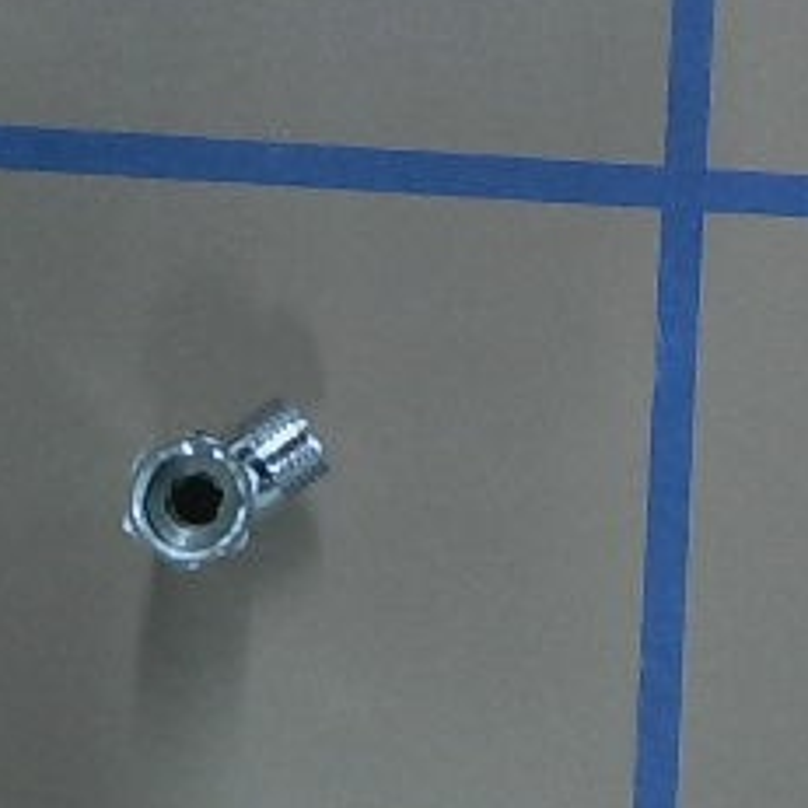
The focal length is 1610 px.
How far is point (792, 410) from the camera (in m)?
0.373
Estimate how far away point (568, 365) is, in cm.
37.1
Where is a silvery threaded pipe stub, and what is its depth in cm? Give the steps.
Pixel: (208, 484)
Edge pixels: (201, 431), (246, 545)
Size in the image = √((246 − 201)² + (545 − 431)²) = 123 px
Real size ≈ 2.4 cm
Depth = focal length × real size / size in the image = 1610 × 2.4 / 123 = 31.4 cm
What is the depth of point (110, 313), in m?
0.366
